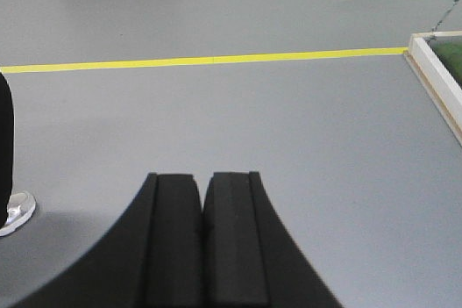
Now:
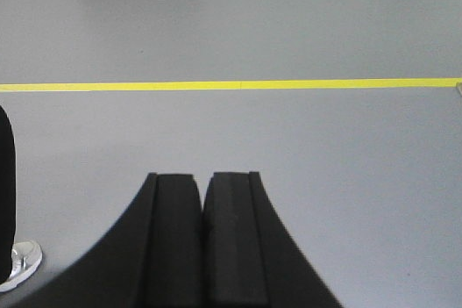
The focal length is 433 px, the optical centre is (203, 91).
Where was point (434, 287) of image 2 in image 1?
[374, 210]
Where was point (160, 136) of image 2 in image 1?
[141, 105]
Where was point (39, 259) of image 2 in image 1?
[33, 206]
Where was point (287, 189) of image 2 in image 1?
[253, 143]
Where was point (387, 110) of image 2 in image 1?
[342, 75]
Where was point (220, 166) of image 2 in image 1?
[194, 126]
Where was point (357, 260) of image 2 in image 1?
[311, 193]
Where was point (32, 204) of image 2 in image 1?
[26, 165]
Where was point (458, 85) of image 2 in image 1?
[404, 52]
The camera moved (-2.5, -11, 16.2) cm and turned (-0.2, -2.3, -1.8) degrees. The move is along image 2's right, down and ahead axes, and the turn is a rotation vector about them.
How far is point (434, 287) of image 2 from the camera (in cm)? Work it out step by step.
Same point in image 1: (374, 210)
Lens distortion: small
Corrected for the turn = (374, 210) rotated by (0.2, 2.3, 1.8) degrees = (390, 216)
Shift in y = 216 - 287 = -71 px
Pixels from centre = 216 - 91 = 125 px
Depth = (focal length × move down - pixels from centre × move ahead) / shift = (433 × (-11) - 125 × 16.2) / (-71) = (-4763 - 2025) / (-71) = -6788 / (-71) = 95.6 cm
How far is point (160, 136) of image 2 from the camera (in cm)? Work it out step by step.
Same point in image 1: (141, 105)
Lens distortion: small
Corrected for the turn = (141, 105) rotated by (0.2, 2.3, 1.8) degrees = (158, 102)
Shift in y = 102 - 136 = -34 px
Pixels from centre = 102 - 91 = 11 px
Depth = (focal length × move down - pixels from centre × move ahead) / shift = (433 × (-11) - 11 × 16.2) / (-34) = (-4763 - 178.2) / (-34) = -4941.2 / (-34) = 145.3 cm
